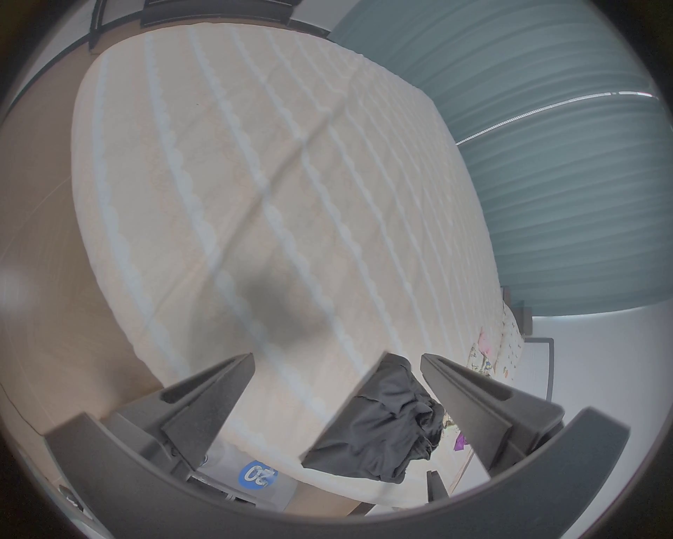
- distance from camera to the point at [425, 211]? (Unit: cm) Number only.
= 37.6
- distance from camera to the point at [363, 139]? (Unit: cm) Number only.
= 28.1
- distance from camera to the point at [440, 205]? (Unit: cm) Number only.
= 44.1
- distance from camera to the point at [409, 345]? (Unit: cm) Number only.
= 29.2
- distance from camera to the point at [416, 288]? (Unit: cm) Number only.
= 31.9
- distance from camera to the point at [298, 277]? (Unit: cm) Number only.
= 18.8
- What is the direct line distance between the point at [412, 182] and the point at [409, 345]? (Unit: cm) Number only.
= 33.2
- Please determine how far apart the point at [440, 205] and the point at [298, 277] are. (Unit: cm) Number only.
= 45.2
